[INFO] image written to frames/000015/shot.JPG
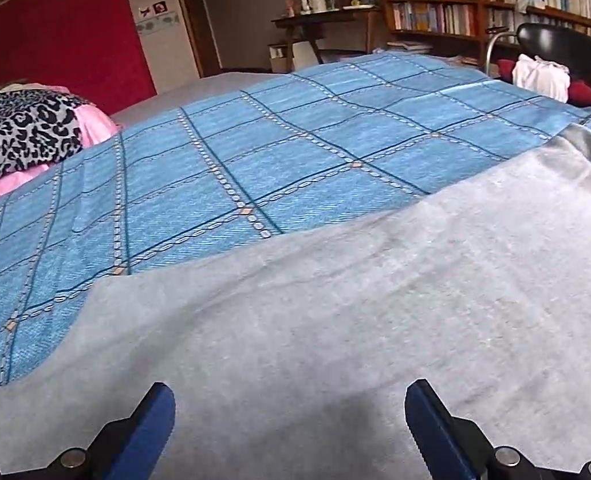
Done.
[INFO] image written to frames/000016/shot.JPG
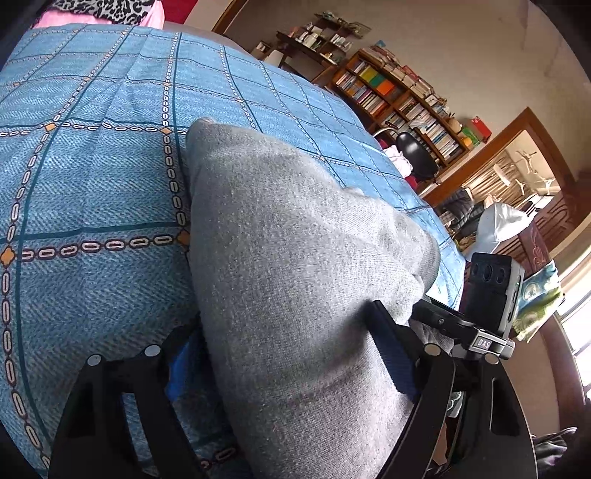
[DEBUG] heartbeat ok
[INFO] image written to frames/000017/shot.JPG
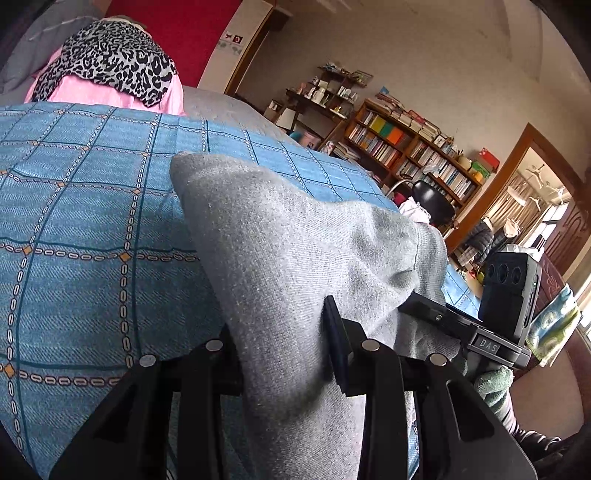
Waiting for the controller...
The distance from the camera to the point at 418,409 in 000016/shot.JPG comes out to 1.7 in.
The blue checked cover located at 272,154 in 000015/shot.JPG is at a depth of 17.0 in.
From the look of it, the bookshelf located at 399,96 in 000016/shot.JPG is 69.6 in from the camera.
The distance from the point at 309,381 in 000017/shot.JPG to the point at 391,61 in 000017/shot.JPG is 134.2 in.
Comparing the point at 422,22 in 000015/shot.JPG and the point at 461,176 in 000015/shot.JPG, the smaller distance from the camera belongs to the point at 461,176 in 000015/shot.JPG.
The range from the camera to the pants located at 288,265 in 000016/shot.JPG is 3.6 in.
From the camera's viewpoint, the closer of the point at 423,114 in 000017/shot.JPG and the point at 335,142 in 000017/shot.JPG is the point at 423,114 in 000017/shot.JPG.
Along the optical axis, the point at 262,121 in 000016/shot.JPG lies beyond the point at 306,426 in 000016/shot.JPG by 10.1 in.
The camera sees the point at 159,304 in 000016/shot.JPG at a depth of 4.1 in.
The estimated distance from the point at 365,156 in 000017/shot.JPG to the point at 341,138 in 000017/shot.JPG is 14.5 in.
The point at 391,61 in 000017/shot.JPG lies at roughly 81.5 in from the camera.
